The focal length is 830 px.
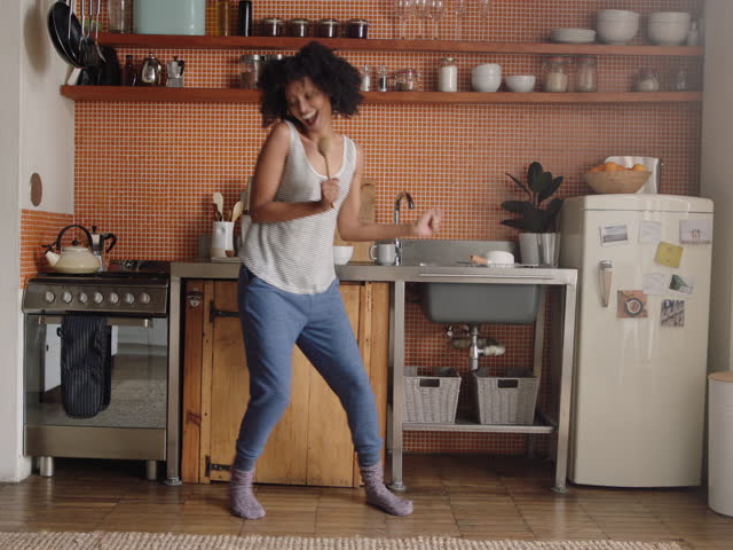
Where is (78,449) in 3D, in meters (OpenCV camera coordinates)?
(-1.11, 0.68, 3.16)

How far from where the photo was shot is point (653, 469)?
324cm

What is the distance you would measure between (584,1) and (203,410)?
8.06 feet

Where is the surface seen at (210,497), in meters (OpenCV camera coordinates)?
(-0.57, 0.81, 3.00)

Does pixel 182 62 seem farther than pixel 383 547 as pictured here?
Yes

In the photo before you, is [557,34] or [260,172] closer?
[260,172]

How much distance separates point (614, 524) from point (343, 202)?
1.44 meters

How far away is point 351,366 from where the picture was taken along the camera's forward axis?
9.21ft

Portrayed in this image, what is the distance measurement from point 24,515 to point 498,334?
209 cm

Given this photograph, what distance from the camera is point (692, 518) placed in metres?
2.95

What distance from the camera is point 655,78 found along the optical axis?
3.63 metres

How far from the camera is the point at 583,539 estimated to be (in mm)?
2690

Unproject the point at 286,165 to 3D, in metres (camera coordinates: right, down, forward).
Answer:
(-0.26, -0.35, 2.64)

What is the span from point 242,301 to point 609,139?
1.97 m

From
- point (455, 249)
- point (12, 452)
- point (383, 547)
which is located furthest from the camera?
point (455, 249)

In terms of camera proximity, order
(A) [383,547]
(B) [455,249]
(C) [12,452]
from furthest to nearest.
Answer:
(B) [455,249] → (C) [12,452] → (A) [383,547]

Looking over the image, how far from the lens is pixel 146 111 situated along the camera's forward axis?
3707 mm

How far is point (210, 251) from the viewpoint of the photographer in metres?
3.67

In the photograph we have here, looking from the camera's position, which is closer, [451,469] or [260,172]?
[260,172]

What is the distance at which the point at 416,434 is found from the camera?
149 inches

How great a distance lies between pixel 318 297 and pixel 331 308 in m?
0.07

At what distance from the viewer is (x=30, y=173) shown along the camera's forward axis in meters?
3.17

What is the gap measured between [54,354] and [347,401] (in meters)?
1.18
